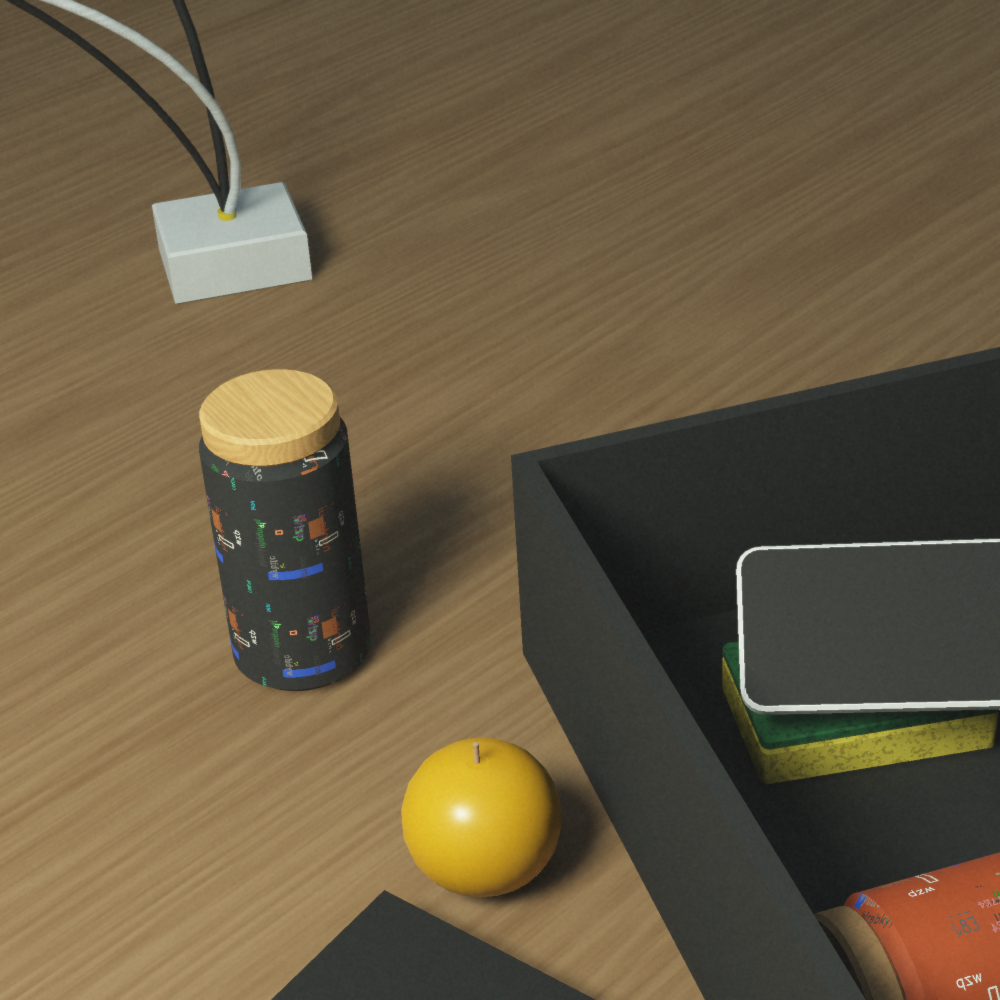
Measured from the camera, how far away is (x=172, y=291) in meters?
1.341

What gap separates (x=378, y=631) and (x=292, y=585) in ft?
0.302

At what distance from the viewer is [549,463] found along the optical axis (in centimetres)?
95.4

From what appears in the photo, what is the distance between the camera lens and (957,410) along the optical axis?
1.014m

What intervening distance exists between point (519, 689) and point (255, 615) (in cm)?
13.4

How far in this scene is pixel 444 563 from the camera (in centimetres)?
109.1

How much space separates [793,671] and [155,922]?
0.300 metres

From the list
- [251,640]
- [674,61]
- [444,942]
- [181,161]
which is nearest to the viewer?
[444,942]

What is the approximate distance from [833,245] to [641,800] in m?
0.598

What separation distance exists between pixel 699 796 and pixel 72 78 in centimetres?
107.6

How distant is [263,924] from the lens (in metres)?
0.884

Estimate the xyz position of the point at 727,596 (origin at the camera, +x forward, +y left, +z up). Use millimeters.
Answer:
(1034, -115, -49)

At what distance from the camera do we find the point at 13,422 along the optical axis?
48.46 inches

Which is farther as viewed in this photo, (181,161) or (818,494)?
(181,161)

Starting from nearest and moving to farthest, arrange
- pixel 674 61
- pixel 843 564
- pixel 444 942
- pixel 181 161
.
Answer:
pixel 444 942 < pixel 843 564 < pixel 181 161 < pixel 674 61

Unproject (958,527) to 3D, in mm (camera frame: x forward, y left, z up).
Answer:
(1057, -237, -14)

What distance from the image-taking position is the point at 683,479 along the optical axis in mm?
984

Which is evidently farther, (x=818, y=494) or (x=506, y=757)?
(x=818, y=494)

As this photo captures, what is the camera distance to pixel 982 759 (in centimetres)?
94.0

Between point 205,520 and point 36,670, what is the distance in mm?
144

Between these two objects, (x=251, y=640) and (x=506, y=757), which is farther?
(x=251, y=640)

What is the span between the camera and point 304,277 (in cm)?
135.2

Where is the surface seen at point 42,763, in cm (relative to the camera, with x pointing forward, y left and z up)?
(97.7, 21.9, -12.6)
